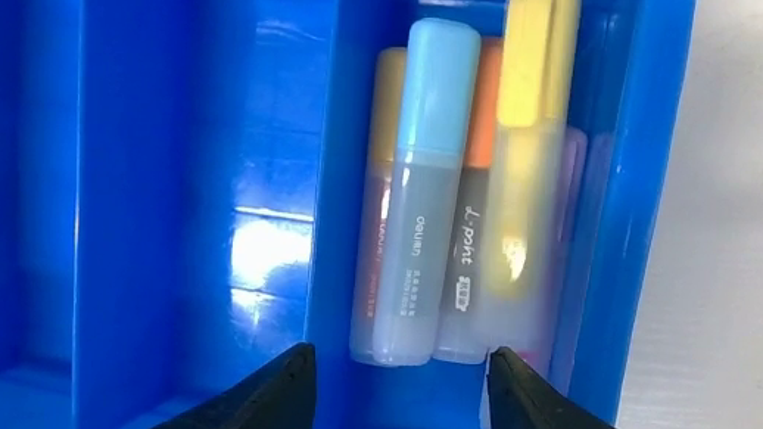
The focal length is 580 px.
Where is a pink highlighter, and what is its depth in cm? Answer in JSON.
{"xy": [538, 354], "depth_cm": 21.0}
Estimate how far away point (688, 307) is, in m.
0.22
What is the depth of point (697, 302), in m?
0.22
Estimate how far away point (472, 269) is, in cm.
20.7
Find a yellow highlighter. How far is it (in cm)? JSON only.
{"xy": [542, 19], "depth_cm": 17.3}
